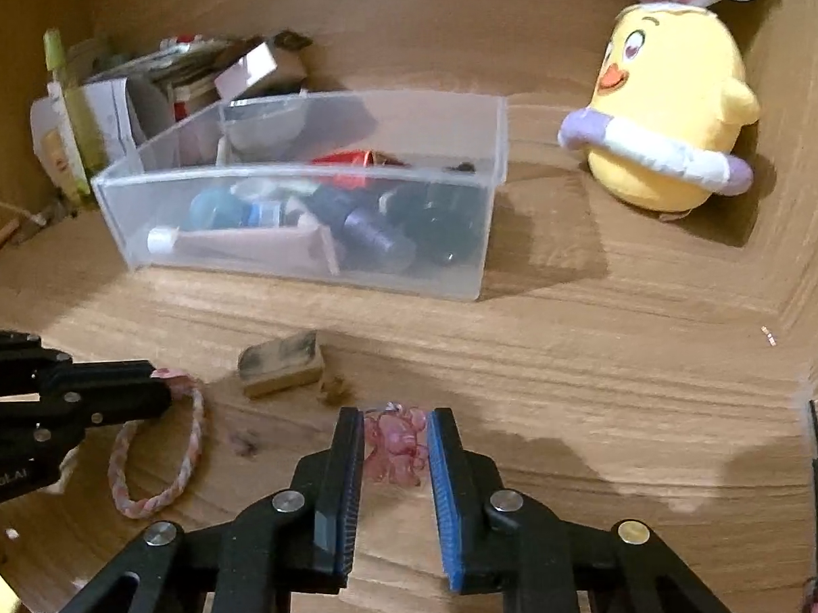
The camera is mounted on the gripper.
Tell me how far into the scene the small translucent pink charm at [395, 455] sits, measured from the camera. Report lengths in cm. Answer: 12.3cm from the camera.
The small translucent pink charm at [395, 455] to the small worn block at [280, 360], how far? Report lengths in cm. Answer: It's about 8.4cm.
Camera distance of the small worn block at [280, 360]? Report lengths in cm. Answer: Approximately 18.5cm.
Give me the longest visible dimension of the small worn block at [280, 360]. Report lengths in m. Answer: Around 0.040m, longest side.
